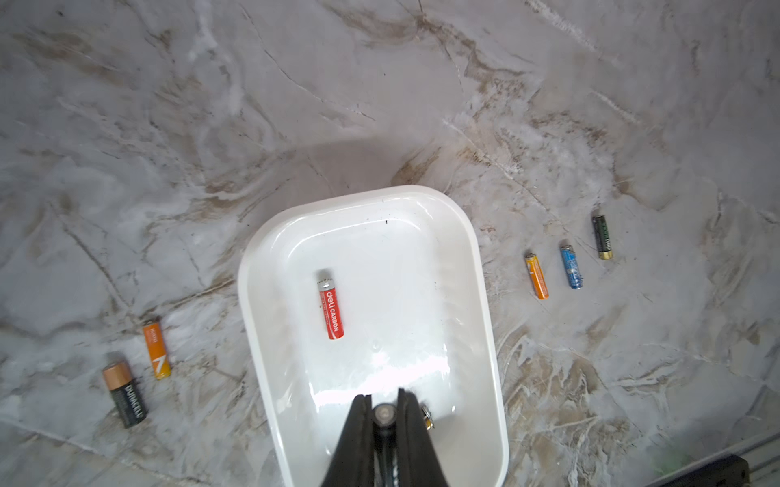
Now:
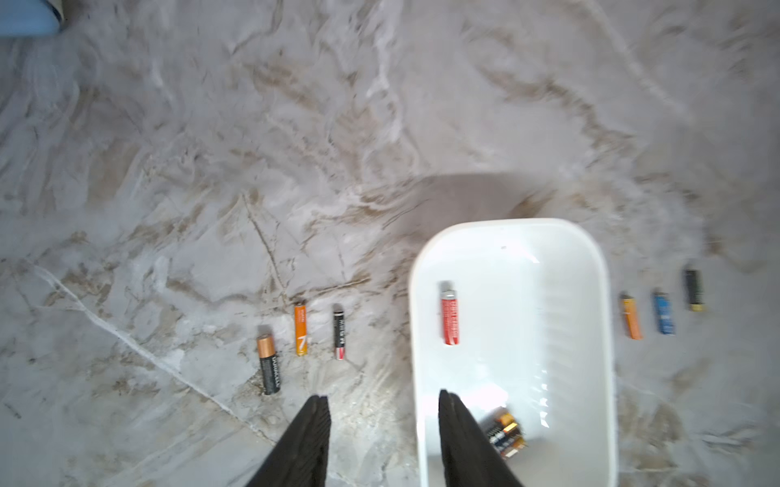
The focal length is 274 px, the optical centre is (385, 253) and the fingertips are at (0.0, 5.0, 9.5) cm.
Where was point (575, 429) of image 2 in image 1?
[475, 403]
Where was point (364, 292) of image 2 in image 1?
[229, 296]
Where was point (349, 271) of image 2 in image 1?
[207, 276]
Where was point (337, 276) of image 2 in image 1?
[193, 283]
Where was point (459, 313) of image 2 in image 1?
[339, 303]
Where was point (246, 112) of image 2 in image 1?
[31, 99]
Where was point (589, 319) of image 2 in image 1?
[472, 290]
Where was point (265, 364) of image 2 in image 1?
[117, 396]
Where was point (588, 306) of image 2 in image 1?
[469, 275]
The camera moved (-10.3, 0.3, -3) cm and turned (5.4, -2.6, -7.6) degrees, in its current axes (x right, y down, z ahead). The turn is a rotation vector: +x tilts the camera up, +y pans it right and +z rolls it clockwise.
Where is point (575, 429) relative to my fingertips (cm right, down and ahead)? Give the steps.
In image 1: (475, 403)
Lens distortion: small
With the camera's turn undone = (475, 403) rotated by (-5.4, 2.6, 7.6) degrees = (471, 454)
Parallax in x = 471 - 575 = -104 px
Pixels from centre = 471 - 385 = 86 px
Depth = (focal length * move right - pixels from centre * move ahead) / parallax = (274 * (-10.3) - 86 * (-3)) / (-104) = (-2822.2 - (-258)) / (-104) = -2564.2 / (-104) = 24.7 cm
Right of the camera ~ 17.2 cm
Down from the camera ~ 14.9 cm
From the fingertips = (right, down, depth) - fingertips = (17.2, 14.9, 24.7) - (0.0, 5.0, 9.5) = (17.2, 9.9, 15.2) cm
Between the fingers? no
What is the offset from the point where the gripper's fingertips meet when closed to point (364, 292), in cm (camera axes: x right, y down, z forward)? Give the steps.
In image 1: (229, 296)
Lens distortion: small
With the camera's turn undone = (229, 296) rotated by (-5.4, 2.6, 7.6) degrees = (237, 301)
Parallax in x = 237 - 364 = -127 px
Pixels from centre = 237 - 385 = -148 px
Depth = (focal length * move right - pixels from centre * move ahead) / parallax = (274 * (-10.3) - (-148) * (-3)) / (-127) = (-2822.2 - 444) / (-127) = -3266.2 / (-127) = 25.7 cm
Right of the camera ~ -2.0 cm
Down from the camera ~ 3.4 cm
From the fingertips = (right, down, depth) - fingertips = (-2.0, 3.4, 25.7) - (0.0, 5.0, 9.5) = (-2.0, -1.6, 16.2) cm
Between the fingers? no
